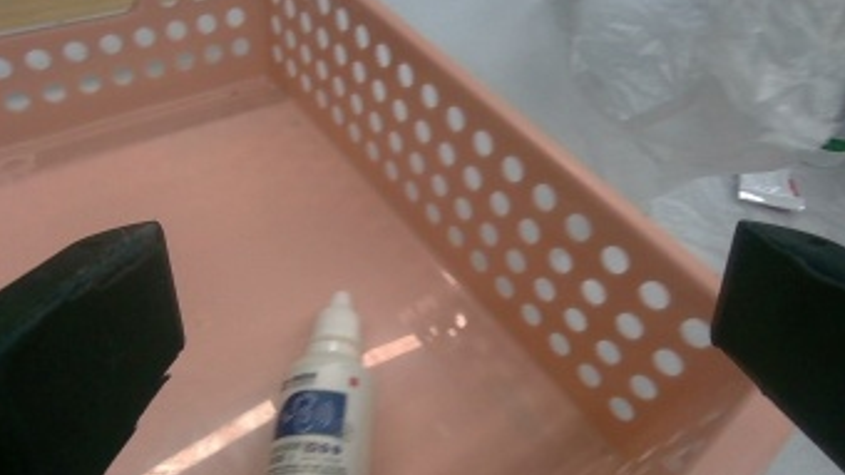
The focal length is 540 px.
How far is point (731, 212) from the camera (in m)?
0.278
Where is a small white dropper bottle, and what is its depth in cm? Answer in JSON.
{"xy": [316, 433], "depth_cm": 15.4}
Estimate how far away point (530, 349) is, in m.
0.208
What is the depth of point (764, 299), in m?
0.075
